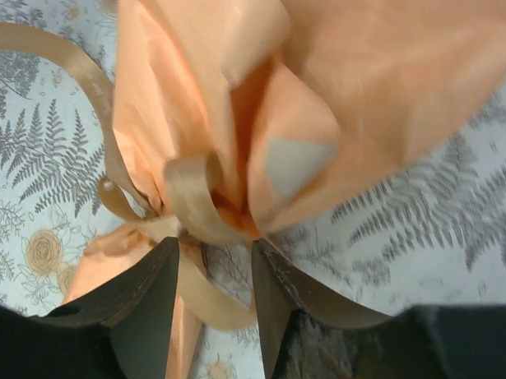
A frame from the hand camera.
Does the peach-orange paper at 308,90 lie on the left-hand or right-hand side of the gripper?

right

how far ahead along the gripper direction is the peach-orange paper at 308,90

roughly 6 centimeters

